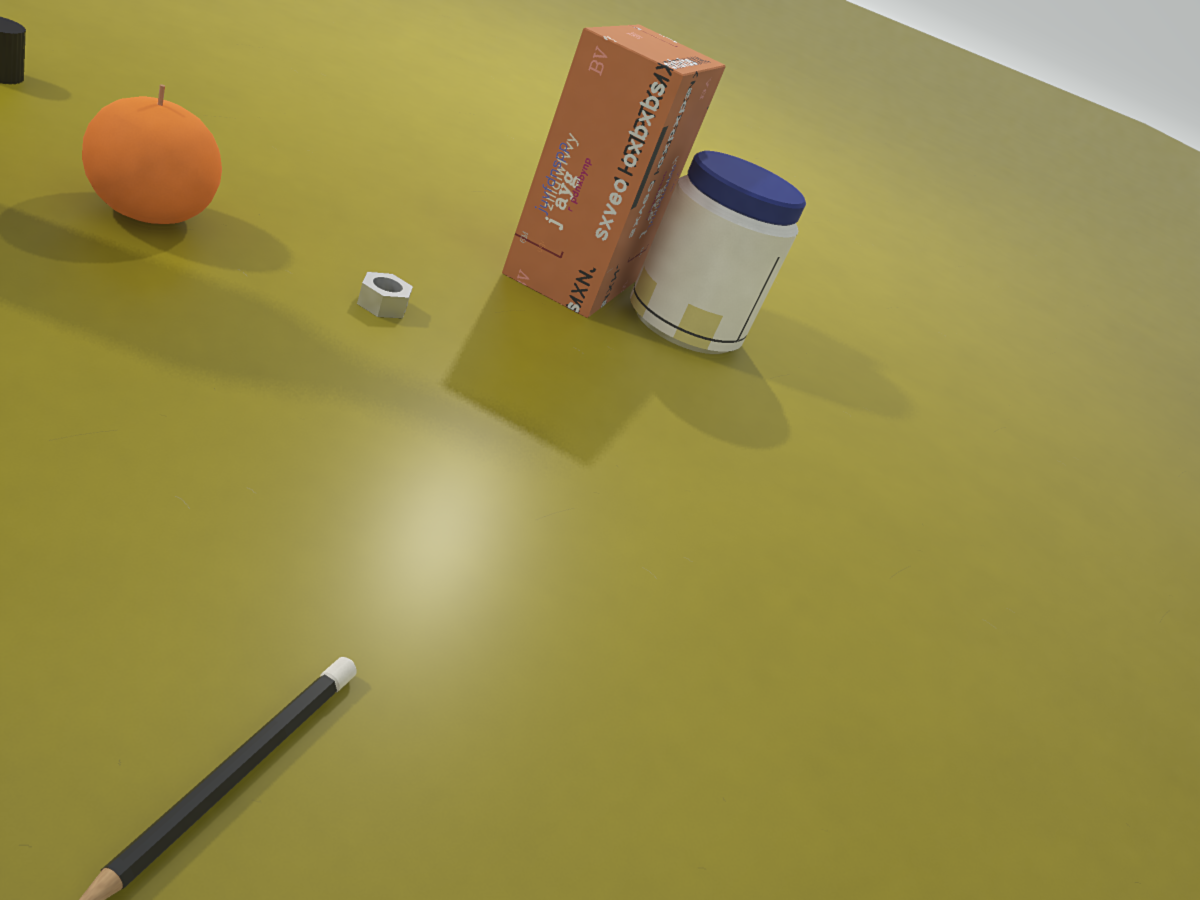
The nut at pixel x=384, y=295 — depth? 20.3 inches
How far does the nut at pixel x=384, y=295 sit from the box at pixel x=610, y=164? 6.3 inches
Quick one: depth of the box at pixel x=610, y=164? 22.5 inches
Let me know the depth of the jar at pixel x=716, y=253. 23.4 inches
